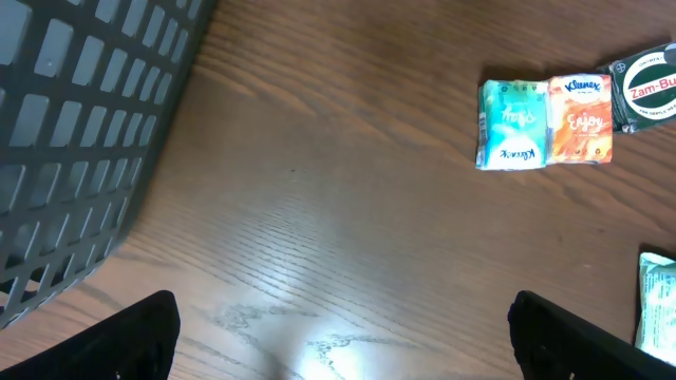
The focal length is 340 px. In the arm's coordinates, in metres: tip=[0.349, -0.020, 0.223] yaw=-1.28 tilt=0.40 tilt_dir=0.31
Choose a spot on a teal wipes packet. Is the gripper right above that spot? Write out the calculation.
Teal wipes packet: at (514, 132)
Going straight down, the gripper lands at: (342, 212)
Gap right in the picture ≈ 0.143 m
Gap up in the picture ≈ 0.073 m
Picture right, in the arm's axes = (cos(yaw), sin(yaw)) = (cos(-1.28), sin(-1.28)) = (0.287, -0.958)
Picture up, in the arm's axes = (-sin(yaw), cos(yaw)) = (0.958, 0.287)
Move = gap right × picture right + gap up × picture up = 0.143 × (0.287, -0.958) + 0.073 × (0.958, 0.287) = (0.111, -0.116) m
New position = tip + move = (0.349, -0.020) + (0.111, -0.116) = (0.460, -0.136) m
Length of the move = √(0.111² + (-0.116)²) = 0.161 m
Lined up (within 0.02 m)? 0.161 ≥ 0.02, so no
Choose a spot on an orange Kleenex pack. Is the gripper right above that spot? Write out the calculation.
Orange Kleenex pack: at (581, 93)
Going straight down, the gripper lands at: (342, 212)
Gap right in the picture ≈ 0.197 m
Gap up in the picture ≈ 0.106 m
Picture right, in the arm's axes = (cos(yaw), sin(yaw)) = (cos(-1.28), sin(-1.28)) = (0.287, -0.958)
Picture up, in the arm's axes = (-sin(yaw), cos(yaw)) = (0.958, 0.287)
Move = gap right × picture right + gap up × picture up = 0.197 × (0.287, -0.958) + 0.106 × (0.958, 0.287) = (0.158, -0.158) m
New position = tip + move = (0.349, -0.020) + (0.158, -0.158) = (0.507, -0.178) m
Length of the move = √(0.158² + (-0.158)²) = 0.223 m
Lined up (within 0.02 m)? 0.223 ≥ 0.02, so no
